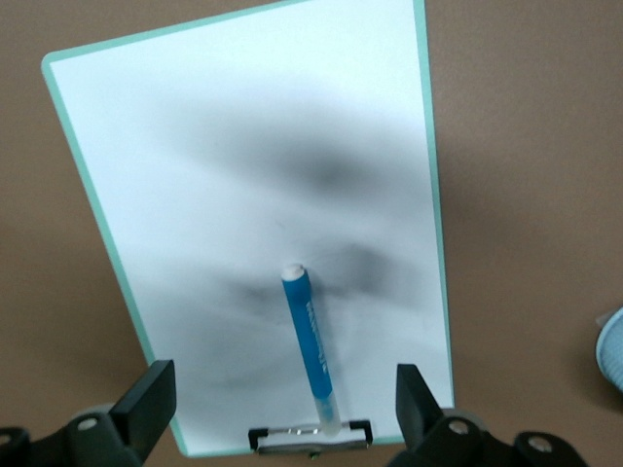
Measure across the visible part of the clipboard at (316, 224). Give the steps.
Physical size ≈ 22.2 cm
Edges: (104, 242), (440, 215)
Size in the image = √((440 - 104)² + (242 - 215)²) = 337 px
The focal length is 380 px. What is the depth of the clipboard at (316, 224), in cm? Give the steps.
Distance = focal length · physical size / size in the image = 380 · 22.2 / 337 = 25.0 cm
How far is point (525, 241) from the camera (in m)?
0.235
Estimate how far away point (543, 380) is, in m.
0.265
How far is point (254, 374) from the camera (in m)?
0.278
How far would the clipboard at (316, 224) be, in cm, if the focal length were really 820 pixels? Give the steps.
Distance = focal length · physical size / size in the image = 820 · 22.2 / 337 = 54.0 cm
